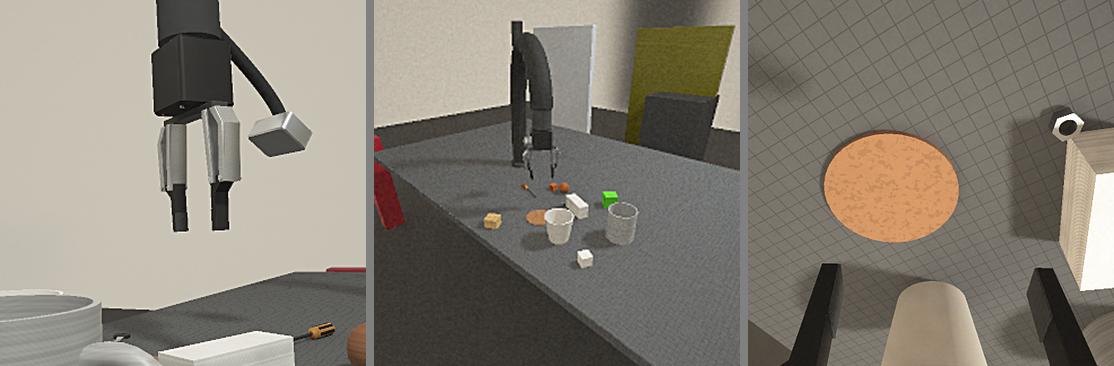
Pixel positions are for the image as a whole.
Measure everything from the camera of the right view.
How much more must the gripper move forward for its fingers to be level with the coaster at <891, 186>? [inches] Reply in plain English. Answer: Projected onto the approach axis, the distance from the fingertips to the coaster at <891, 186> comes to 4.6 inches.
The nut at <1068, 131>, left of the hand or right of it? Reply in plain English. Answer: Compared with the jaws, the nut at <1068, 131> is off to the right.
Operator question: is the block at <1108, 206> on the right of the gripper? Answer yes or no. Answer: yes
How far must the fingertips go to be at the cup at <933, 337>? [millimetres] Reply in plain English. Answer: The gap from the gripper tips to the cup at <933, 337> is around 149 millimetres.
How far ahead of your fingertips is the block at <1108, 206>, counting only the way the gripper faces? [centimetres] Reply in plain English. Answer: The block at <1108, 206> lies ahead of the gripper tips, along the gripper axis, by 7.5 centimetres.
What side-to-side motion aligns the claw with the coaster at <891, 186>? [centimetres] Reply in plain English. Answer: Measured sideways from the fingers, the position of the coaster at <891, 186> is 2.3 centimetres to the left.
